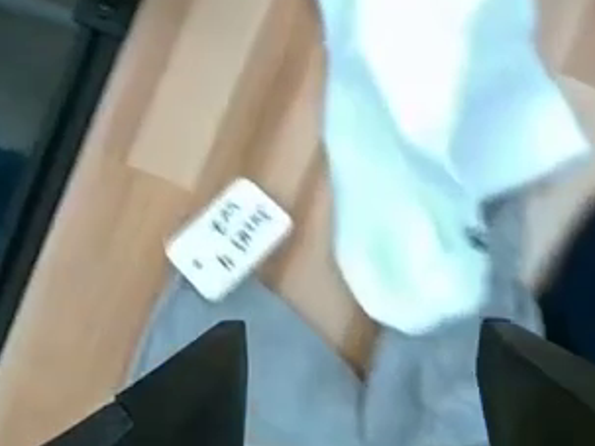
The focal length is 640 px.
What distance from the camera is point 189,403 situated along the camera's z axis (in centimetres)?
7.4

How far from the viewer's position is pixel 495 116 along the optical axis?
264mm

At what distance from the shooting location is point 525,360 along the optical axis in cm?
8.6

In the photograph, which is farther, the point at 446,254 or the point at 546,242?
the point at 546,242

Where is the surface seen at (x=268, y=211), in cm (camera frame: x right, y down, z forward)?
(-1.3, -0.5, 27.8)

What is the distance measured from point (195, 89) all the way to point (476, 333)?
161 millimetres

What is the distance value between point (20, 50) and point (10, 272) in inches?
38.24

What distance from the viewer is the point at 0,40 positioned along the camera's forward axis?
3.720 feet

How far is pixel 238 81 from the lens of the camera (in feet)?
0.940

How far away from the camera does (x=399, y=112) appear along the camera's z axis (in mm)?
237

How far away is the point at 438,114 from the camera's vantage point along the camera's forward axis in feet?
0.759

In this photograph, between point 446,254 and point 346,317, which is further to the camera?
point 346,317

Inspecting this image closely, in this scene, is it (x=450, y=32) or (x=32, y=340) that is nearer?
(x=450, y=32)

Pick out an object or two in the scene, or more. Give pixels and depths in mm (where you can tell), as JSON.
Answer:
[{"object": "paper tag", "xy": [232, 238], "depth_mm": 276}, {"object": "grey sock", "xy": [258, 399]}]

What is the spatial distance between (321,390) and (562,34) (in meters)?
0.186

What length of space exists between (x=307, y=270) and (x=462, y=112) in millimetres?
95

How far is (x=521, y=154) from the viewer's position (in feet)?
0.843

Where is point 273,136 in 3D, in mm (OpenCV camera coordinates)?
(-10, -38, 286)
